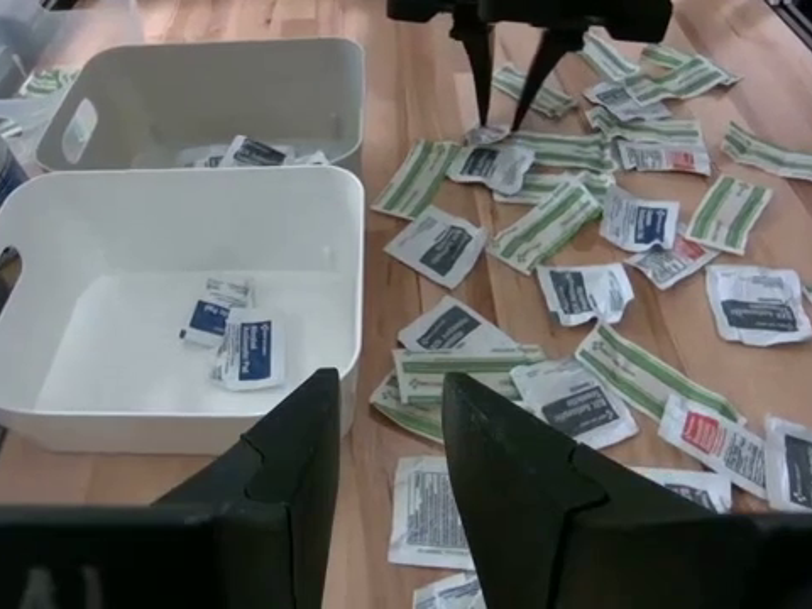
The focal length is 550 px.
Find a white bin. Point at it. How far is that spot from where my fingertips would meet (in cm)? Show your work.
Where the fingertips would meet: at (401, 405), depth ≈ 11.0 cm
White bin: at (85, 374), depth ≈ 31.5 cm
Forward = object depth − fingertip depth = 31.5 − 11.0 = 20.5 cm
Right of the fingertips ≈ -16.3 cm
Down from the fingertips ≈ 1.9 cm
Straight-line distance = √(forward² + right² + down²) = √(20.5² + (-16.3)² + 1.9²) = 26.3 cm
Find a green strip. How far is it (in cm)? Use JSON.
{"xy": [706, 213], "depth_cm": 36.7}
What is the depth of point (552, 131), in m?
0.432
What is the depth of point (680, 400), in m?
0.286
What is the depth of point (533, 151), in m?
0.413
